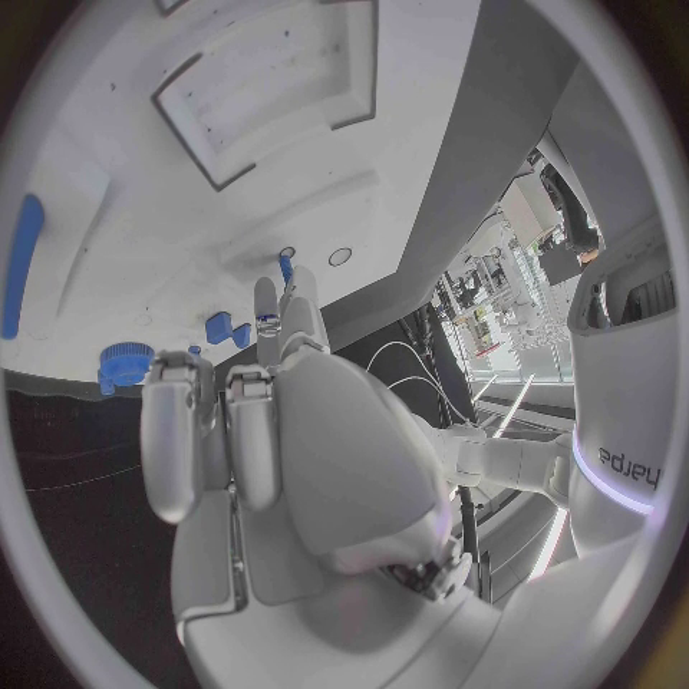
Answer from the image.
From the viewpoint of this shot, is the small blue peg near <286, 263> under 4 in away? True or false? False.
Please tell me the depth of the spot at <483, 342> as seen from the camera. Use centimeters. 301.0 cm.
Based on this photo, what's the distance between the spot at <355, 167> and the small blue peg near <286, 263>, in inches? 2.6 in.
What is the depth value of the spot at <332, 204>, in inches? 4.4 in.
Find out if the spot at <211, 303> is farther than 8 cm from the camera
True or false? True.
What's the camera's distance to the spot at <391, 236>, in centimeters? 18.2 cm.
